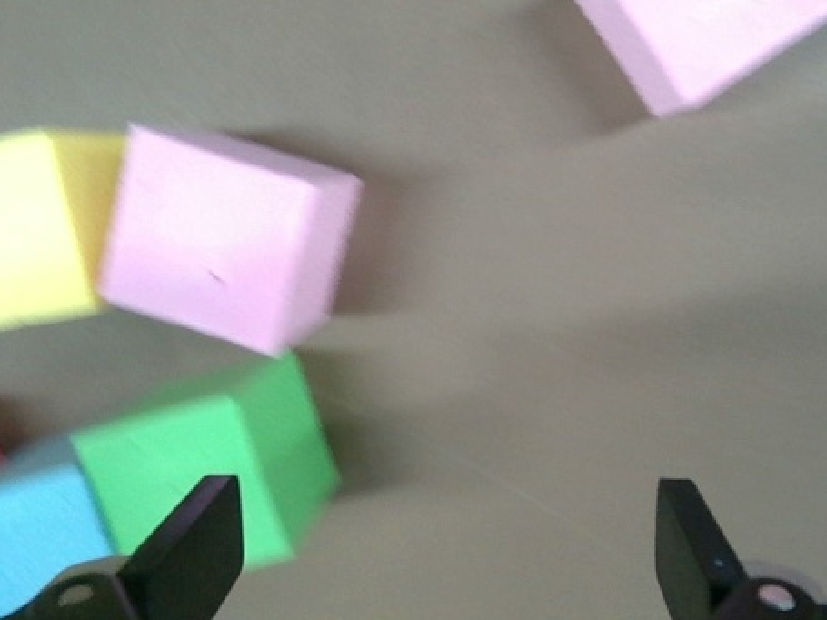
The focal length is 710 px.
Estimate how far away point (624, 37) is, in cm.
23.7
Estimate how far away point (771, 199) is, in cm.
27.8
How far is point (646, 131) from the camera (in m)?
0.276
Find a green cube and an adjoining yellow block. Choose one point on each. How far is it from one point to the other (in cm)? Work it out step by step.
Green cube: pixel (246, 424), depth ≈ 24.3 cm
Adjoining yellow block: pixel (8, 211), depth ≈ 23.2 cm
Offset across the image ≈ 10.5 cm
Depth offset = 24.3 − 23.2 = 1.1 cm
Straight-line distance = √(offset across the image² + depth offset²) = √(10.5² + 1.1²) = 10.6 cm
